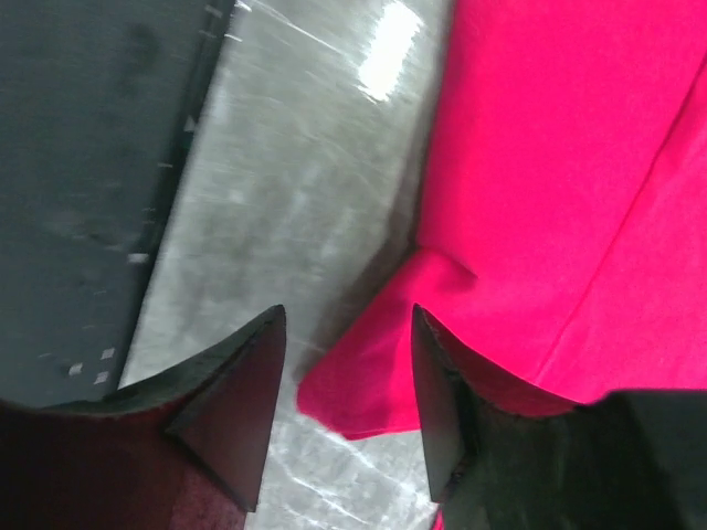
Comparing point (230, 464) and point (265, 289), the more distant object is point (265, 289).
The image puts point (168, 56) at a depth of 124 mm.
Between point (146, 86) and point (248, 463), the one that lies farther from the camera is point (146, 86).
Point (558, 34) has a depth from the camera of 142 mm.
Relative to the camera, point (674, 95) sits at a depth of 159 mm.
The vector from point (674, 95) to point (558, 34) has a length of 55 mm.
